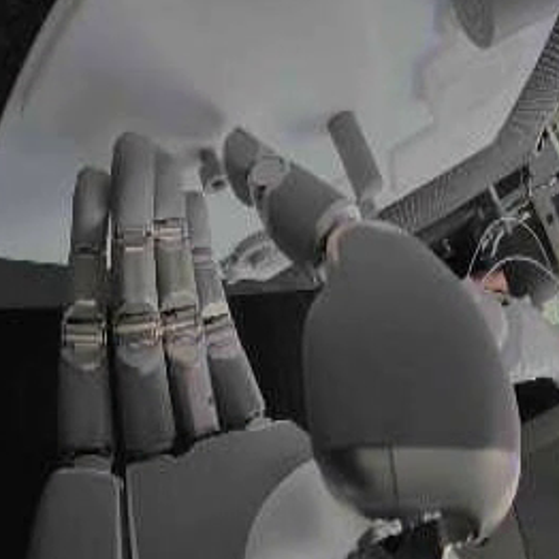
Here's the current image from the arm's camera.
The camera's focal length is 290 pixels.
Input: Point (x=389, y=169) and point (x=214, y=178): which is further from the camera? Tell me briefly.
Output: Point (x=389, y=169) is deeper.
Input: In the actual world, point (x=114, y=45) is how far from point (x=173, y=58)? Tell me briefly.
Output: ~2.1 centimetres
Input: Checking: how far is point (x=173, y=58) from my camera right now? Tell me briefly.
Output: Approximately 8.1 centimetres.
Input: Tell me the distance between point (x=216, y=124) and point (x=389, y=169). Tell me briefly.
Output: Estimated: 18.5 centimetres.
Input: What depth does the camera see point (x=216, y=124) at? Tell me briefly.
Output: Estimated at 11.7 centimetres.
Input: I'm trying to figure out if point (x=483, y=58) or point (x=114, y=45) is closer to the camera. Which? Tell me briefly.
Output: Point (x=114, y=45) is nearer the lens.
